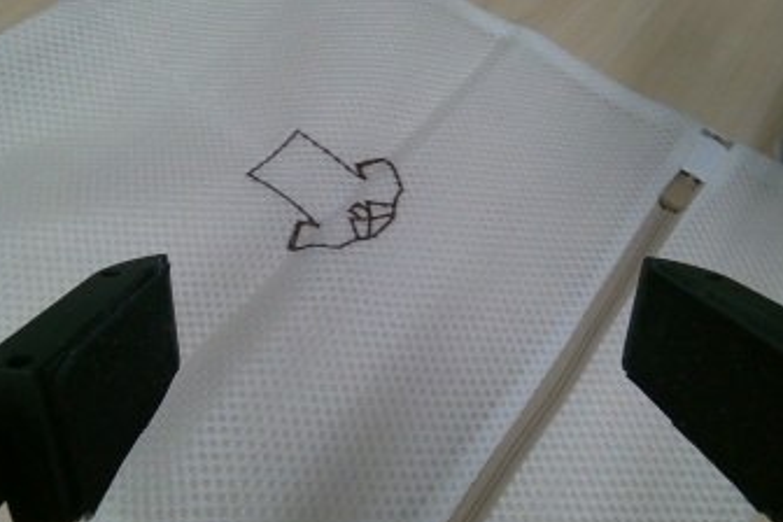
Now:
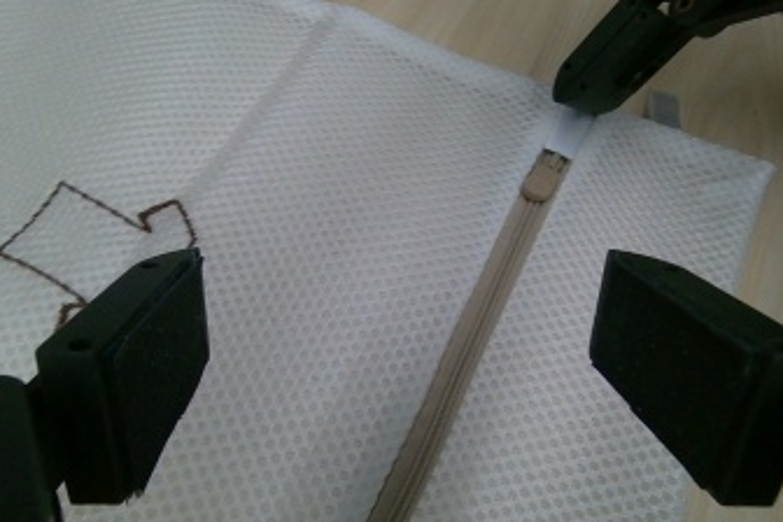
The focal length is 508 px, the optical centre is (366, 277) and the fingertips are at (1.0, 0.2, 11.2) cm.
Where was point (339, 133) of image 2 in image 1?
[515, 129]
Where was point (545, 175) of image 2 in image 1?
[681, 190]
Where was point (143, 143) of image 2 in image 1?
[361, 110]
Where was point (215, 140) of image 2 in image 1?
[415, 118]
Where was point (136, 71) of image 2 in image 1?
[354, 54]
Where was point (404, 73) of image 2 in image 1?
[570, 90]
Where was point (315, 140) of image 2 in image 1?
[496, 132]
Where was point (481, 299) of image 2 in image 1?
[612, 288]
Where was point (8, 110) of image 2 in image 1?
[256, 69]
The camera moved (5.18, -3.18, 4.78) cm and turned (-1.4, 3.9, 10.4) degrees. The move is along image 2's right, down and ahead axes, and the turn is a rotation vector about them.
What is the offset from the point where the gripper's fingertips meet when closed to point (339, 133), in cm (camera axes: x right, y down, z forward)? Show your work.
Same point in image 1: (515, 129)
Lens distortion: small
Corrected for the turn = (515, 129) rotated by (1.4, -3.9, -10.4) degrees = (450, 97)
Disparity in x = 450 - 339 = 111 px
Pixels from centre = 450 - 366 = 84 px
Depth = (focal length * move right - pixels from centre * move ahead) / disparity = (508 * 5.18 - 84 * 4.78) / 111 = (2631.44 - 401.52) / 111 = 2229.92 / 111 = 20.1 cm
Right of the camera = (x - centre x) * depth / focal length = (339 - 366) * 20.1 / 508 = -1.1 cm
Down from the camera = (y - centre y) * depth / focal length = (133 - 277) * 20.1 / 508 = -5.7 cm
Offset = (right, down, depth) - fingertips = (-1.1, -5.7, 20.1) - (1.0, 0.2, 11.2) = (-2.1, -5.9, 8.9) cm
If I closed now, would that point be between the fingertips? no
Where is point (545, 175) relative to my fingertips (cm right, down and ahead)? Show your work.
Same point in image 1: (681, 190)
Lens distortion: small
Corrected for the turn = (681, 190) rotated by (1.4, -3.9, -10.4) degrees = (616, 130)
Disparity in x = 616 - 545 = 71 px
Pixels from centre = 616 - 366 = 250 px
Depth = (focal length * move right - pixels from centre * move ahead) / disparity = (508 * 5.18 - 250 * 4.78) / 71 = (2631.44 - 1195) / 71 = 1436.44 / 71 = 20.2 cm
Right of the camera = (x - centre x) * depth / focal length = (545 - 366) * 20.2 / 508 = 7.1 cm
Down from the camera = (y - centre y) * depth / focal length = (175 - 277) * 20.2 / 508 = -4.1 cm
Offset = (right, down, depth) - fingertips = (7.1, -4.1, 20.2) - (1.0, 0.2, 11.2) = (6.1, -4.3, 9.0) cm
If I closed now, would that point be between the fingertips? no
